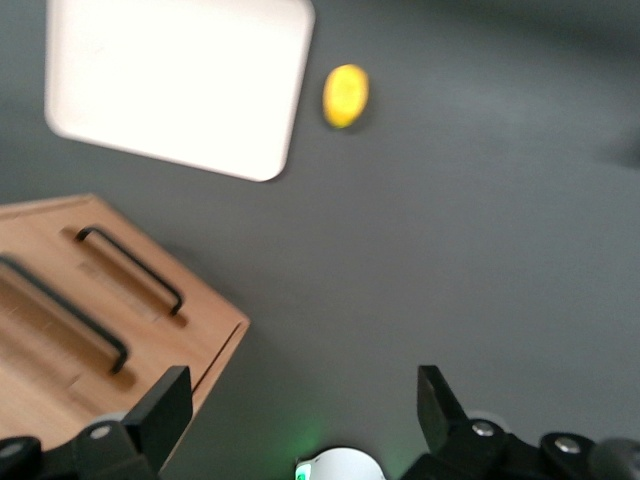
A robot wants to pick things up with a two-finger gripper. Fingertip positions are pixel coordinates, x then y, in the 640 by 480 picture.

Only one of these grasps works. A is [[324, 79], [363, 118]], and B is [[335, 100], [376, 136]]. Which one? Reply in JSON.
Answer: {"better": "A", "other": "finger_hits_object"}

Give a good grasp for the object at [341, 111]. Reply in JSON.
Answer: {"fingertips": [[321, 92], [370, 103]]}

